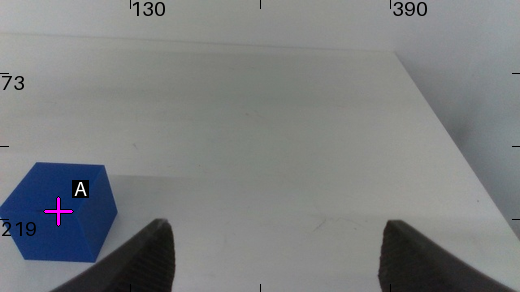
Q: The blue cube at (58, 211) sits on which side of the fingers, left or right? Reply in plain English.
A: Relative to the gripper, the blue cube at (58, 211) is on the left.
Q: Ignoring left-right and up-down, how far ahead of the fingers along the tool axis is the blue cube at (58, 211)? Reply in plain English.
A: Along where the gripper points, the separation between its tips and the blue cube at (58, 211) is 4.3 in.
